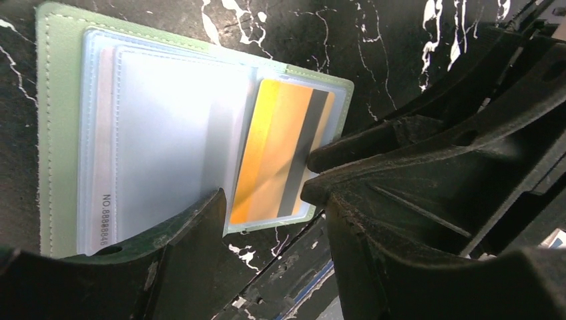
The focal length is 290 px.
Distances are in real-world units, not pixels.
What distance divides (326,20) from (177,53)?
8.6cm

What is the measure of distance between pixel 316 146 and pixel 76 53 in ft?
0.427

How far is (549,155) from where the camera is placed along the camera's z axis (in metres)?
0.099

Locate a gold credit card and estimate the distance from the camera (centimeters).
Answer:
(277, 150), 16.5 centimeters

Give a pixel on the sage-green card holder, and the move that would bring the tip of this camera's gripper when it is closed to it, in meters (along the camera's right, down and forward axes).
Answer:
[60,133], offset (-0.080, -0.029, -0.041)

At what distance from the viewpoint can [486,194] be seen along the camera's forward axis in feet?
0.396

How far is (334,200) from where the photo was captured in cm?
13.3

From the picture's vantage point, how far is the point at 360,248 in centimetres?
8.8

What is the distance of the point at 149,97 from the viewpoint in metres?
0.117

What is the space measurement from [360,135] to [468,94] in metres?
0.057

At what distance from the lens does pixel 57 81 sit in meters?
0.101

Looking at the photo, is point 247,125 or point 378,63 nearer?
point 247,125

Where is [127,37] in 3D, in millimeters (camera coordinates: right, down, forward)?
(-57, -48, 108)

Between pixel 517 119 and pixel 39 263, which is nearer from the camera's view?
pixel 39 263

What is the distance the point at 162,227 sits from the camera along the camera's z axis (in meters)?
0.096

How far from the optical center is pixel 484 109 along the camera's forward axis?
113 millimetres

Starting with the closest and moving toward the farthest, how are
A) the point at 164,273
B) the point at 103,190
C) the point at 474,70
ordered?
the point at 164,273 → the point at 103,190 → the point at 474,70

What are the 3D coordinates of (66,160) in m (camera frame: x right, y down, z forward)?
(-0.084, -0.001, 0.114)

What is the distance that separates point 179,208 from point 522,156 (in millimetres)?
147
